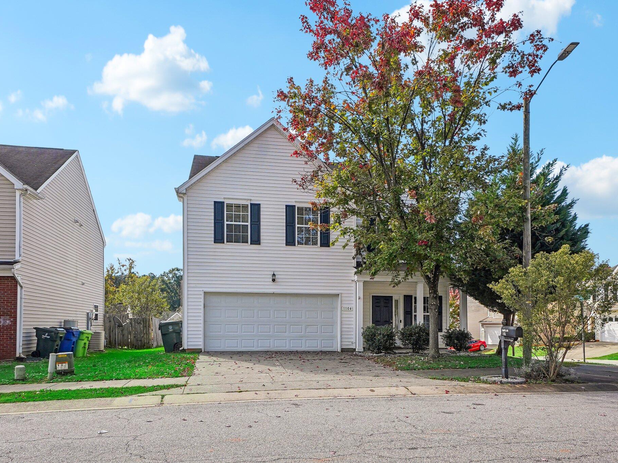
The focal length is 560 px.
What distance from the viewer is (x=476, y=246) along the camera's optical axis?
607 inches

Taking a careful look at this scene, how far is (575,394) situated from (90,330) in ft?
72.3

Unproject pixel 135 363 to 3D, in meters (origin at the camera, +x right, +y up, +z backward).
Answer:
(-5.04, -3.84, -16.15)

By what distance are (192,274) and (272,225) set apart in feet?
10.9

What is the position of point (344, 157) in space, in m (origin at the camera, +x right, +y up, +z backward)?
(1.11, 2.30, -17.38)

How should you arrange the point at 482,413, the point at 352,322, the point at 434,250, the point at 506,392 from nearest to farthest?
1. the point at 482,413
2. the point at 506,392
3. the point at 434,250
4. the point at 352,322

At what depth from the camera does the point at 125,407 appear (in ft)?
31.7

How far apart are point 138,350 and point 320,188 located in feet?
46.7

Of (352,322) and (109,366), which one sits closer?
(109,366)

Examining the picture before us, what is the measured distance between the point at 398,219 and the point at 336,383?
5466 mm

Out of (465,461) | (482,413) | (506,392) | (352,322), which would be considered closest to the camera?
(465,461)

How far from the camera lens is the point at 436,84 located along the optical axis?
15325mm

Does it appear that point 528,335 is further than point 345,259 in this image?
No

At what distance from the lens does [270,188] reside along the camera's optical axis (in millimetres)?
20245

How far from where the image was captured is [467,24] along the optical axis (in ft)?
52.5

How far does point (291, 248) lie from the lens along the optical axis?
20.2 meters

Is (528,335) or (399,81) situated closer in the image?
(528,335)

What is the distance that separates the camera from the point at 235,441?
6.91 metres

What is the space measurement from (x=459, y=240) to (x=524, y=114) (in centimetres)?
381

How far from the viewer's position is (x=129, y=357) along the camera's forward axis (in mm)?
19212

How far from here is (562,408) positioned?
9.35 m

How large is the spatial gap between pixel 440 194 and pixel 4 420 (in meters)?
11.0

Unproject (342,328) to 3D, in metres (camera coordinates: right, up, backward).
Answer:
(1.22, -3.58, -20.44)
